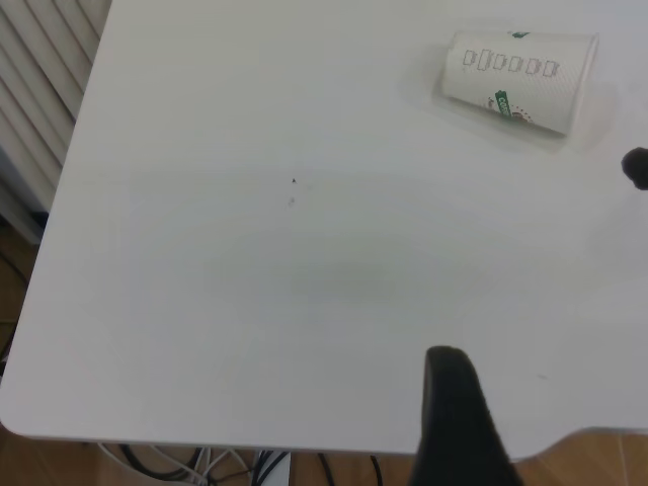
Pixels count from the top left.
> Where along the depth axis is the surface at column 316, row 439, counting from the camera?
About 452 mm from the camera.
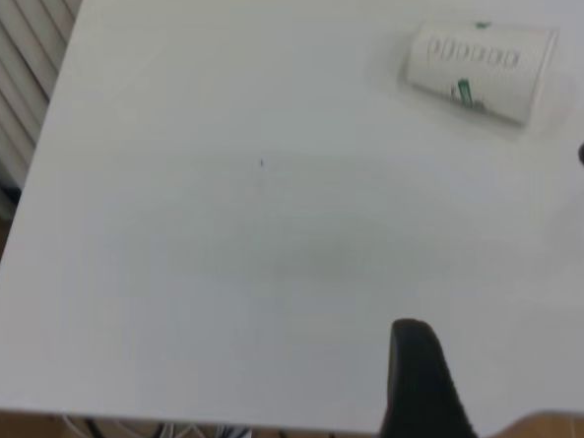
> Where along the depth axis is the surface at column 65, row 170, counting from the camera?
About 557 mm from the camera.
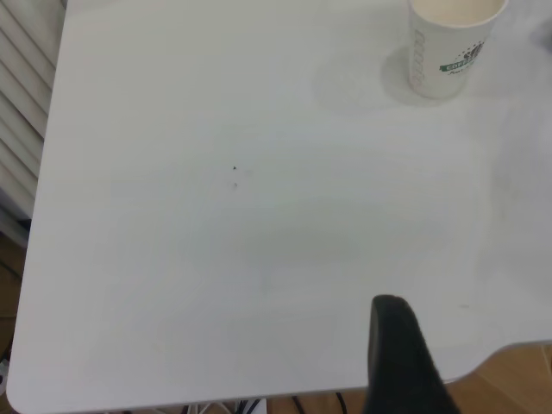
> Where along the depth axis is the surface at column 511, row 23, counting from the camera?
About 610 mm from the camera.
